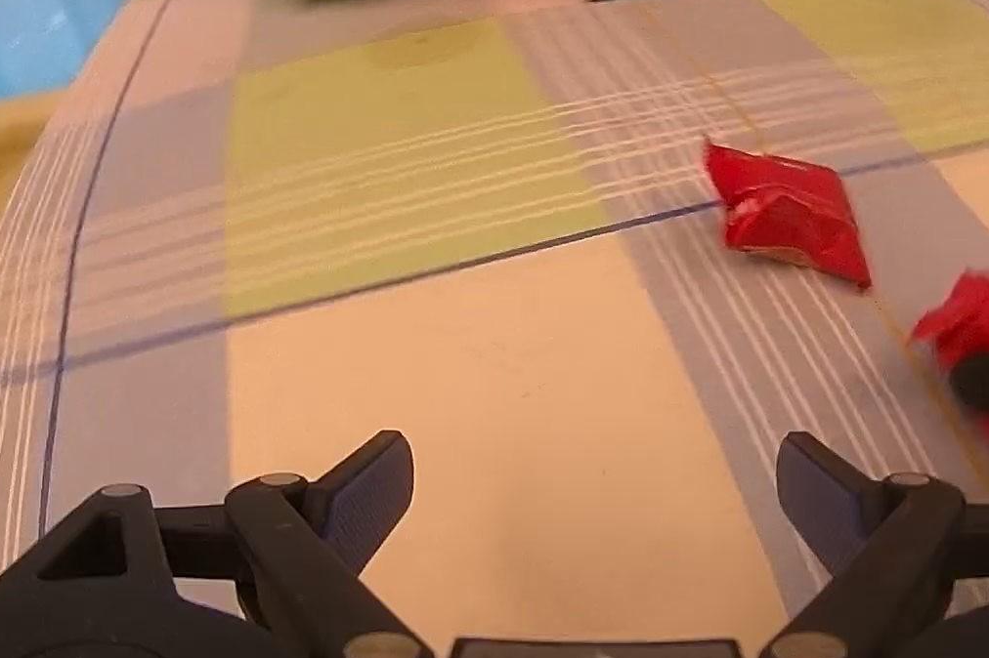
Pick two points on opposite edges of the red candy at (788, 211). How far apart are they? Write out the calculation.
True size ≈ 3.5 cm
Endpoints: (774, 256), (804, 163)
Apparent size = √((804 - 774)² + (256 - 163)²) = 98 px
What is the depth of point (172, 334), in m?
0.23
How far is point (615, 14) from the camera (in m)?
0.38
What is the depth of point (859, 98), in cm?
32.7
